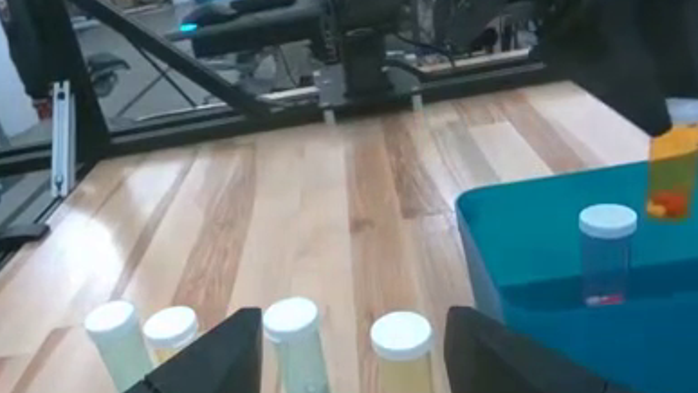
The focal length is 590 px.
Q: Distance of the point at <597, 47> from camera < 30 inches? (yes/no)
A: Yes
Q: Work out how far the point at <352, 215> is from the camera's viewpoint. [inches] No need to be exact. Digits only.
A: 20
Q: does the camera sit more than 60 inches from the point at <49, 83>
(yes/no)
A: No
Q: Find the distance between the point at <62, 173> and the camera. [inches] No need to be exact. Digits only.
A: 26
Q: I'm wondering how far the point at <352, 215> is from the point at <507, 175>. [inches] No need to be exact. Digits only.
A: 6
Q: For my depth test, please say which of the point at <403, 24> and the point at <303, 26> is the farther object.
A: point at <303, 26>
